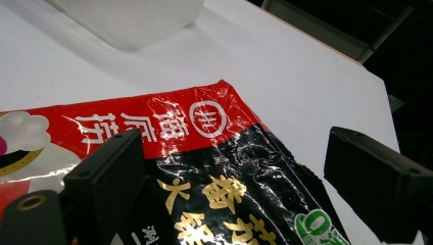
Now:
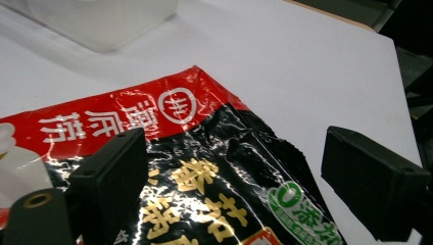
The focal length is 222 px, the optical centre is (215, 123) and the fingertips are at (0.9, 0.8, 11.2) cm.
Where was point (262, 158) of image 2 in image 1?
[291, 184]
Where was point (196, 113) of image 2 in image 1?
[225, 129]
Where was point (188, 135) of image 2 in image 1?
[217, 150]
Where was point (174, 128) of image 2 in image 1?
[203, 141]
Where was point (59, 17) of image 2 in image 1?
[84, 7]
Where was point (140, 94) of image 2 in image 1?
[171, 102]
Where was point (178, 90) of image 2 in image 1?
[208, 103]
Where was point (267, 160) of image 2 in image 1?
[295, 186]
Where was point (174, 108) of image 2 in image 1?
[203, 121]
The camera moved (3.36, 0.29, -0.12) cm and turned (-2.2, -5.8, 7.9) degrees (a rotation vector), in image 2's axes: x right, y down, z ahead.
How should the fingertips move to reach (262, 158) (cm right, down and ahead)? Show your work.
In image 1: (291, 184)
Lens distortion: small
Without the rotation = (291, 184) rotated by (2.2, 5.8, -7.9) degrees = (324, 164)
Disparity in x = 324 − 262 = 62 px
Pixels from centre = 324 − 215 = 109 px
Depth = (focal length × move right − pixels from centre × move ahead) ÷ disparity = (222 × 3.36 − 109 × (-0.12)) ÷ 62 = (745.92 − (-13.08)) ÷ 62 = 759 ÷ 62 = 12.2 cm
Right of the camera = (x − centre x) × depth ÷ focal length = (262 − 215) × 12.2 ÷ 222 = 2.6 cm
Down from the camera = (y − centre y) × depth ÷ focal length = (158 − 123) × 12.2 ÷ 222 = 1.9 cm
From the fingertips = (right, down, depth) − fingertips = (2.6, 1.9, 12.2) − (0.9, 0.8, 11.2) = (1.7, 1.1, 1.0) cm
Is that point where the fingertips would close? maybe
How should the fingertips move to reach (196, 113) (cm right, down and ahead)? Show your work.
In image 1: (225, 129)
Lens distortion: small
Without the rotation = (225, 129) rotated by (2.2, 5.8, -7.9) degrees = (248, 118)
Disparity in x = 248 − 196 = 52 px
Pixels from centre = 248 − 215 = 33 px
Depth = (focal length × move right − pixels from centre × move ahead) ÷ disparity = (222 × 3.36 − 33 × (-0.12)) ÷ 52 = (745.92 − (-3.96)) ÷ 52 = 749.88 ÷ 52 = 14.4 cm
Right of the camera = (x − centre x) × depth ÷ focal length = (196 − 215) × 14.4 ÷ 222 = -1.2 cm
Down from the camera = (y − centre y) × depth ÷ focal length = (113 − 123) × 14.4 ÷ 222 = -0.6 cm
From the fingertips = (right, down, depth) − fingertips = (-1.2, -0.6, 14.4) − (0.9, 0.8, 11.2) = (-2.1, -1.4, 3.2) cm
Is that point where the fingertips would close? no
